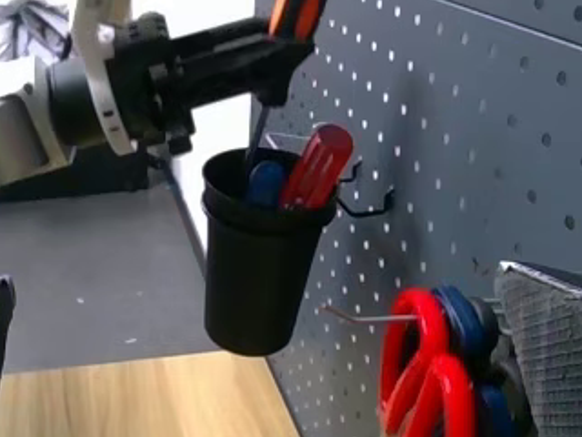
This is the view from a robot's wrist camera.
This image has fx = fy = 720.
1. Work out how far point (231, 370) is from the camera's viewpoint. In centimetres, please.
71.0 centimetres
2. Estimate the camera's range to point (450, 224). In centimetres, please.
35.4 centimetres
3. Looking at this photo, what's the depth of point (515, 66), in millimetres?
300 millimetres
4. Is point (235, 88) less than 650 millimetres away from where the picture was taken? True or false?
True
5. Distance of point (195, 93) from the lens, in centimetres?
35.8 centimetres
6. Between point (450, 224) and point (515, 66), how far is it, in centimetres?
8.4 centimetres
